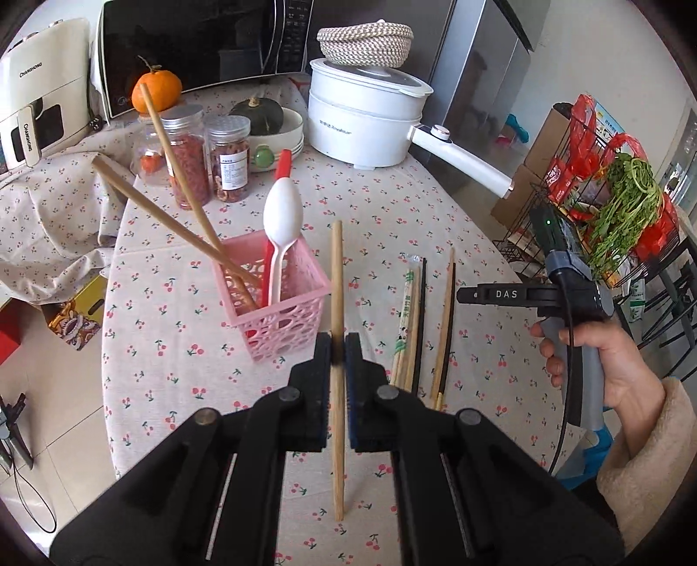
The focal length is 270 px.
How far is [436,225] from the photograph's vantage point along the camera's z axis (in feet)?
1.377

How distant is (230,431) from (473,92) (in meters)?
0.804

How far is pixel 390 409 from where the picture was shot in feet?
0.233

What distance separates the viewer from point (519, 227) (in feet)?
1.770

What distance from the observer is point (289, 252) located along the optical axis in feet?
0.783

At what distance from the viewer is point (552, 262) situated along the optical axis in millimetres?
179

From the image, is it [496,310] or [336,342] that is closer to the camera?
[336,342]

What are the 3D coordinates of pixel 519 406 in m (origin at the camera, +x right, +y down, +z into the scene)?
(0.220, 0.159, 0.237)

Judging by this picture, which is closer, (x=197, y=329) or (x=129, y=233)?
(x=197, y=329)

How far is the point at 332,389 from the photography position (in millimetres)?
120

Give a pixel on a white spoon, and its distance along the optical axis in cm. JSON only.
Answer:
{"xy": [282, 218], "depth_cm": 18.8}

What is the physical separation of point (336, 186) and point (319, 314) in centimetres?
27.9

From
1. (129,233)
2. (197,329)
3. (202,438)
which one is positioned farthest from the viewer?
(129,233)

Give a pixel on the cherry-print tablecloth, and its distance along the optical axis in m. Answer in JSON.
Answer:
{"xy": [384, 209], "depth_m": 0.418}

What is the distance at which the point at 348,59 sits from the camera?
34.9 cm

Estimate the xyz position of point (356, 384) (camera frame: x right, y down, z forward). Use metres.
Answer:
(0.006, 0.036, 0.083)

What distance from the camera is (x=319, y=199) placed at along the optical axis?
0.404 meters

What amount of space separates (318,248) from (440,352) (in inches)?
7.75

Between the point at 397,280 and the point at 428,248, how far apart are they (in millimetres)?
88

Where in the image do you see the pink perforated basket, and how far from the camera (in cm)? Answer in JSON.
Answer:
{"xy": [279, 322], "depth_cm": 19.9}
